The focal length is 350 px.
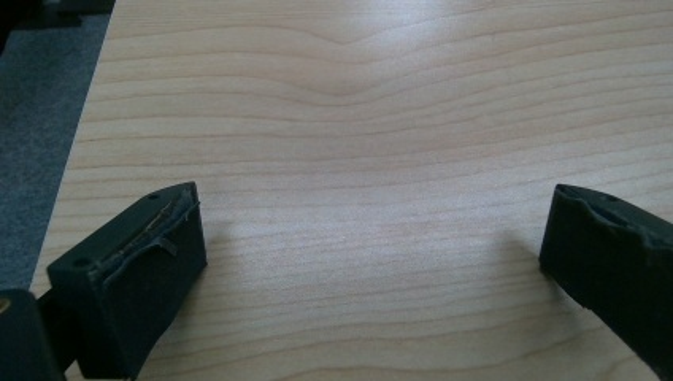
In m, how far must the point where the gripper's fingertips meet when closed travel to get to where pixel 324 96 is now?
0.04

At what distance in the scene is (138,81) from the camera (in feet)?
0.41

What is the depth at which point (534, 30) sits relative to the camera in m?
0.13

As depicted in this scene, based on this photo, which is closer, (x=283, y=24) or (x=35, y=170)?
(x=283, y=24)

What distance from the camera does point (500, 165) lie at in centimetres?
10.9

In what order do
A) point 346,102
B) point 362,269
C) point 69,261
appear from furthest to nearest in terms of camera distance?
point 346,102, point 362,269, point 69,261

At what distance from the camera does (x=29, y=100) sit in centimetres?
97.2

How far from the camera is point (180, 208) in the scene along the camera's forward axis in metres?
0.08

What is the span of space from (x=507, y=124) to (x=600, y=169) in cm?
3.1

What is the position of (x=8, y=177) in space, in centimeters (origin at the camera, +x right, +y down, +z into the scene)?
(-84.0, -3.5, 87.6)

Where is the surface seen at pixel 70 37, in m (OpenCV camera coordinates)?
(-0.832, -0.480, 1.068)

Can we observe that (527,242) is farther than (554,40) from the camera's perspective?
No

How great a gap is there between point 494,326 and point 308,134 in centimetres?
7.9

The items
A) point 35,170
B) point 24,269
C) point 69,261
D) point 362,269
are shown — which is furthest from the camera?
point 35,170

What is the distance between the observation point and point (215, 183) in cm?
10.9

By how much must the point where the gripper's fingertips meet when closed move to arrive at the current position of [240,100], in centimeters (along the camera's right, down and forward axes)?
(-4.4, -3.9, 0.8)

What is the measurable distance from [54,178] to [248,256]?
3.419 feet

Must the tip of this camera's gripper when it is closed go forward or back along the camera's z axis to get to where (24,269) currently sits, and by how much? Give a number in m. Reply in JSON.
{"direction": "forward", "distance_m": 0.671}

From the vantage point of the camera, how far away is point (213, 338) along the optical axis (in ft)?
0.30

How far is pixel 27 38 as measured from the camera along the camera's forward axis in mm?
1068

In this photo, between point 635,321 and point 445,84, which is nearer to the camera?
point 635,321

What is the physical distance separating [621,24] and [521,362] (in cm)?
13.4

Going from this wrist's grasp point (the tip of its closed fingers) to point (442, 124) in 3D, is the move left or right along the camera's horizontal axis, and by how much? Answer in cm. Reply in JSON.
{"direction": "right", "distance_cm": 2.6}

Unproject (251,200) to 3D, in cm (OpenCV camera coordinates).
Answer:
(-2.6, 0.3, 10.6)

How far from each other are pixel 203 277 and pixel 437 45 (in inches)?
4.52

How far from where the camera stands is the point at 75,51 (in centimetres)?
104.3

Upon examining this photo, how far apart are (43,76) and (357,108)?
1280mm
